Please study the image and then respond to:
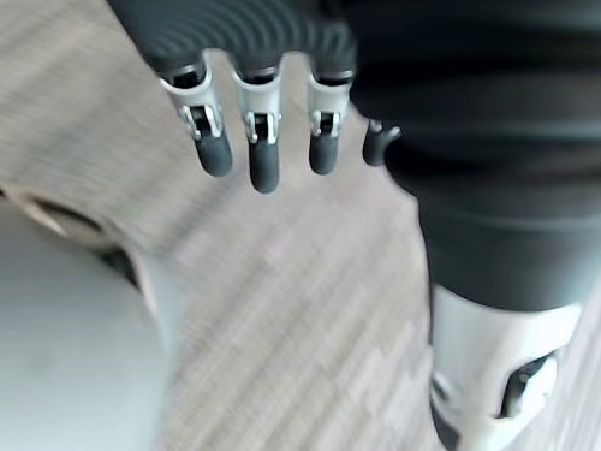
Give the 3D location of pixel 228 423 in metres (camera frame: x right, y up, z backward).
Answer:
(-0.113, -0.315, -0.565)

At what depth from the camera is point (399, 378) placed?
2.431 feet

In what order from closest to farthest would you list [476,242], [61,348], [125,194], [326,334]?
[476,242]
[61,348]
[125,194]
[326,334]

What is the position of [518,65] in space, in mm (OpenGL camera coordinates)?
(27, 19, -45)

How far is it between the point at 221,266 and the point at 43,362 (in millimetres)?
480

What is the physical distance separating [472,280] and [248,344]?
54.1 cm

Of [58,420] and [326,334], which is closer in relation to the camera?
[58,420]

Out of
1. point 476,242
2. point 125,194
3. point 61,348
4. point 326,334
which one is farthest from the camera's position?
point 326,334

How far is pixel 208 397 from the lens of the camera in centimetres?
55.5

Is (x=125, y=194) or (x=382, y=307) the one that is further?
(x=382, y=307)

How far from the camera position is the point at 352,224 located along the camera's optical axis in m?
0.72

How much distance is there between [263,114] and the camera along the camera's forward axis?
0.18 m

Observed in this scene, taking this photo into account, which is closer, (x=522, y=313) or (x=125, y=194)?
(x=522, y=313)

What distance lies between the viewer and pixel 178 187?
56.6 cm

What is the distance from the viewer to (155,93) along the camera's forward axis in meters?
0.56

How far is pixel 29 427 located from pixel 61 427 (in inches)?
0.41

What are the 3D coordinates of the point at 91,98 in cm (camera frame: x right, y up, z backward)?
(-29.1, 17.7, -52.4)

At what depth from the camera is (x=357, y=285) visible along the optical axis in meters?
0.71

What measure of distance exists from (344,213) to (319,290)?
0.16m

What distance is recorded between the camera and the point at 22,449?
0.10 metres

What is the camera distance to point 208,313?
0.57 metres

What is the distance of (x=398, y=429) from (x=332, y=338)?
256 millimetres

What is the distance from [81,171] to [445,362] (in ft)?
1.74
